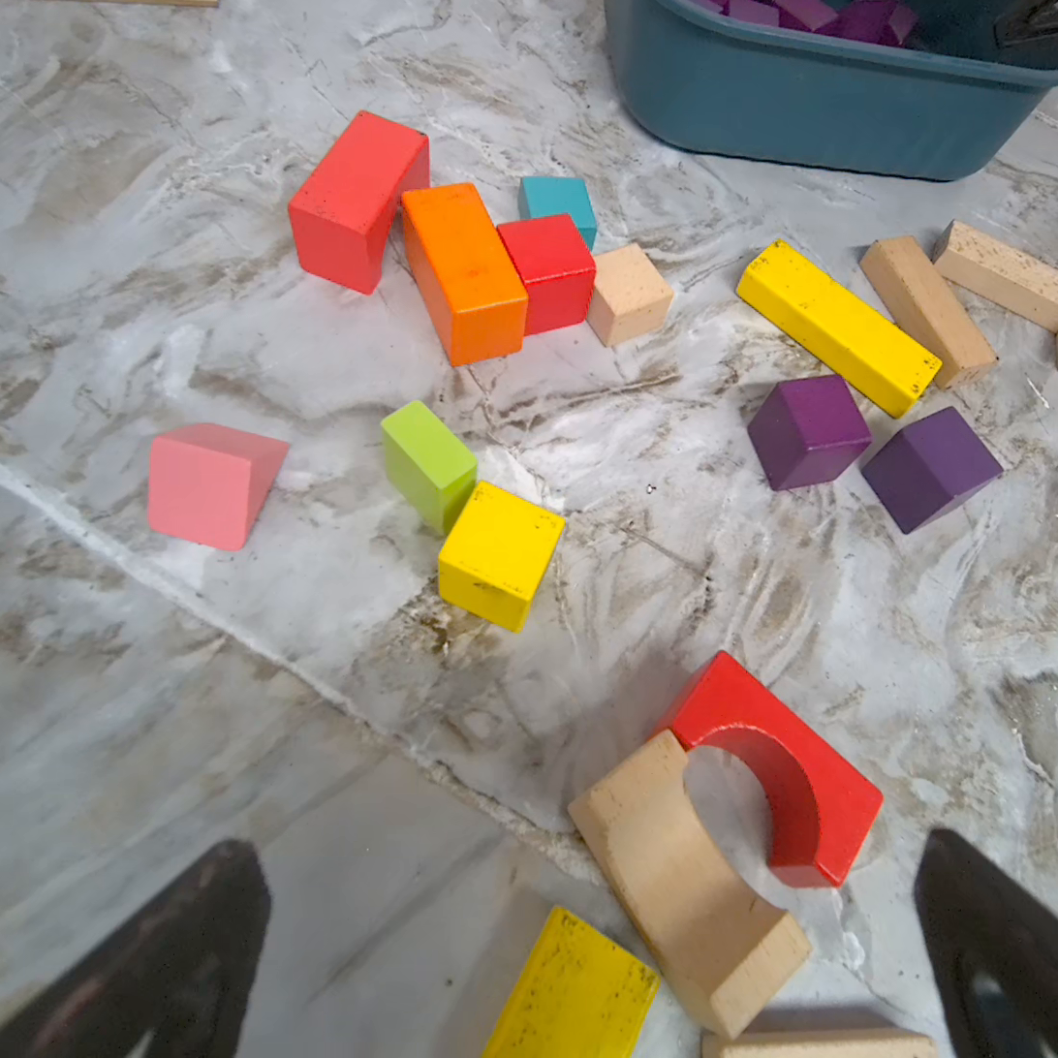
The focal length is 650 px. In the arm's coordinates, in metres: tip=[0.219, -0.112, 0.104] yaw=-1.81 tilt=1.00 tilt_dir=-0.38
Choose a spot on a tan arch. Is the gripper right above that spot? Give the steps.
Tan arch: at (678, 892)
Where the gripper would land: (517, 881)
Gap right in the picture ≈ 0.042 m
Gap up in the picture ≈ -0.002 m
Picture right, in the arm's axes = (cos(yaw), sin(yaw)) = (cos(-1.81), sin(-1.81)) = (-0.237, -0.972)
Picture up, in the arm's axes = (-sin(yaw), cos(yaw)) = (0.972, -0.237)
Move = gap right × picture right + gap up × picture up = 0.042 × (-0.237, -0.972) + (-0.002) × (0.972, -0.237) = (-0.012, -0.040) m
New position = tip + move = (0.219, -0.112) + (-0.012, -0.040) = (0.207, -0.152) m
Length of the move = √((-0.012)² + (-0.040)²) = 0.042 m
Lined up (within 0.02 m)? 0.042 ≥ 0.02, so no
